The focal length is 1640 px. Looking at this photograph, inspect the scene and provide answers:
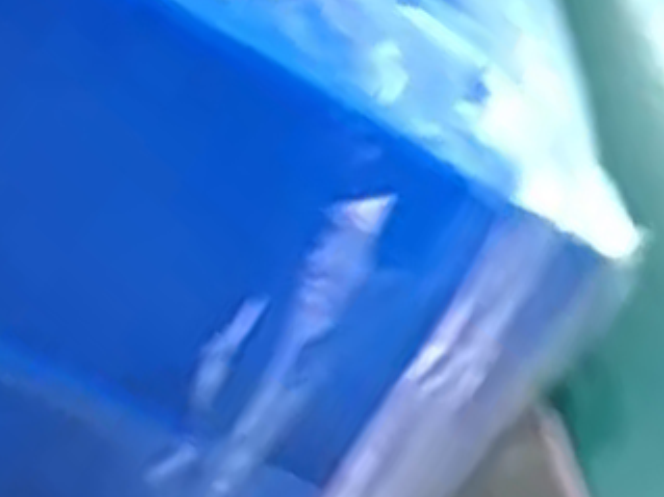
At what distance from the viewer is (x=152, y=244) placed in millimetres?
551

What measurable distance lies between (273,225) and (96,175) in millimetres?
60

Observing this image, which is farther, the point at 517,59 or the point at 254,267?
the point at 517,59

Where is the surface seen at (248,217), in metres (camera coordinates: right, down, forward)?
(-0.027, -0.010, 0.538)

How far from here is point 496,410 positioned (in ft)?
1.860

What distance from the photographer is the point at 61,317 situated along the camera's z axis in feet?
1.815

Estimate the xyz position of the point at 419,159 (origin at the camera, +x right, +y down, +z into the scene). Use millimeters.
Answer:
(27, -27, 506)

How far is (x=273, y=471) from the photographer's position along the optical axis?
0.578m

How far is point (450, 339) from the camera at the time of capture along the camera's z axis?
1.806 ft

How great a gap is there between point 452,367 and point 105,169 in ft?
0.433

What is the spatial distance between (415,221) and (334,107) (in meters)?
0.050

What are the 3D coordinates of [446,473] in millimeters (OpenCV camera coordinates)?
(40, 77, 575)

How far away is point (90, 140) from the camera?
21.13 inches

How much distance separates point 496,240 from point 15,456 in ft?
0.591

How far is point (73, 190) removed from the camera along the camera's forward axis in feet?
1.780

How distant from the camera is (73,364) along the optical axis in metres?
0.559

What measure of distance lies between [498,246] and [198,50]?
0.384 feet

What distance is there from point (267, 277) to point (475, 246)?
6.9 centimetres

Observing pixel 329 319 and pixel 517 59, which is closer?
pixel 329 319

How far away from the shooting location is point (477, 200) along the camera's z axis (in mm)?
524

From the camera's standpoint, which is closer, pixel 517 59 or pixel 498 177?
pixel 498 177
